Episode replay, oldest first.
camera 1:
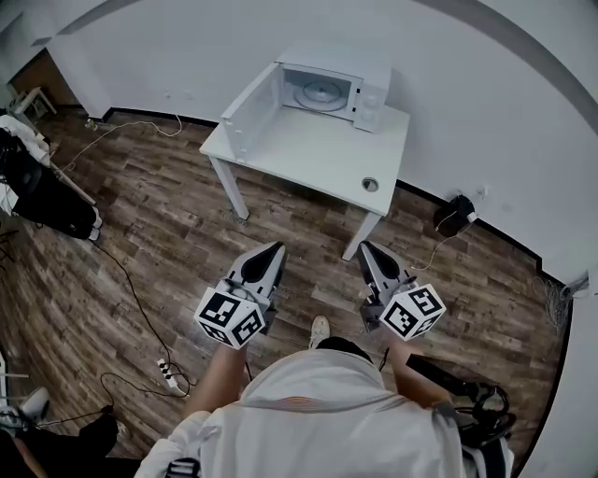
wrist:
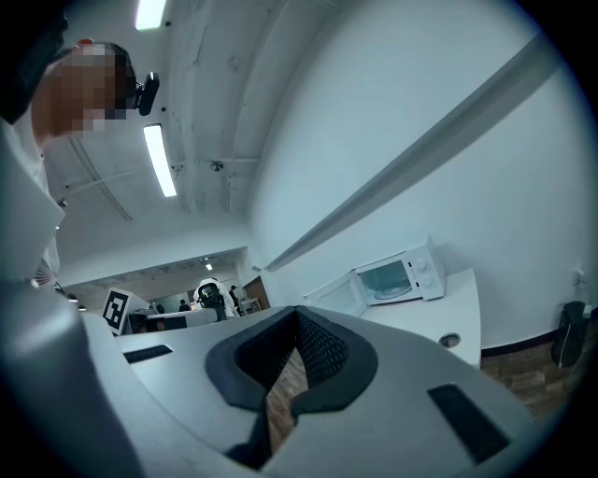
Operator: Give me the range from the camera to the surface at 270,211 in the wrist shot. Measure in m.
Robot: ~2.21m
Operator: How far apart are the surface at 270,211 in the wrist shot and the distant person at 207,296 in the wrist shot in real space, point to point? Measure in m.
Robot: ~1.53m
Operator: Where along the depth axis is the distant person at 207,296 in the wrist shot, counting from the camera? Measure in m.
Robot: ~1.58m
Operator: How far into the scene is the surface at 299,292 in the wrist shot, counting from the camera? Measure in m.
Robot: ~2.29m
